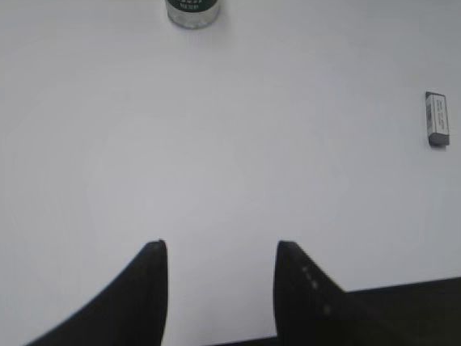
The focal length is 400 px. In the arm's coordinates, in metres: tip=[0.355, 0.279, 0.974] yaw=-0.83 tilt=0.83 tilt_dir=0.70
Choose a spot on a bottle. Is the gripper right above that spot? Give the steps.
Bottle: pixel (192, 3)
Spot straight below the gripper: (202, 324)
Gap right in the picture ~ -0.017 m
Gap up in the picture ~ 0.299 m
Picture right, in the arm's axes = (cos(yaw), sin(yaw)) = (cos(-0.83), sin(-0.83)) = (0.675, -0.738)
Picture up, in the arm's axes = (-sin(yaw), cos(yaw)) = (0.738, 0.675)
Move = gap right * picture right + gap up * picture up = -0.017 * (0.675, -0.738) + 0.299 * (0.738, 0.675) = (0.209, 0.214) m
New position = tip + move = (0.355, 0.279) + (0.209, 0.214) = (0.564, 0.493) m
Length of the move = sqrt(0.209**2 + 0.214**2) = 0.299 m
Lined up (within 0.02 m)? 0.299 >= 0.02, so no
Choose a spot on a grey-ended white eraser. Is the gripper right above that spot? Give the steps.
Grey-ended white eraser: pixel (435, 101)
Spot straight below the gripper: (202, 324)
Gap right in the picture ~ 0.224 m
Gap up in the picture ~ 0.206 m
Picture right, in the arm's axes = (cos(yaw), sin(yaw)) = (cos(-0.83), sin(-0.83)) = (0.675, -0.738)
Picture up, in the arm's axes = (-sin(yaw), cos(yaw)) = (0.738, 0.675)
Move = gap right * picture right + gap up * picture up = 0.224 * (0.675, -0.738) + 0.206 * (0.738, 0.675) = (0.303, -0.026) m
New position = tip + move = (0.355, 0.279) + (0.303, -0.026) = (0.658, 0.253) m
Length of the move = sqrt(0.303**2 + (-0.026)**2) = 0.304 m
Lined up (within 0.02 m)? 0.304 >= 0.02, so no
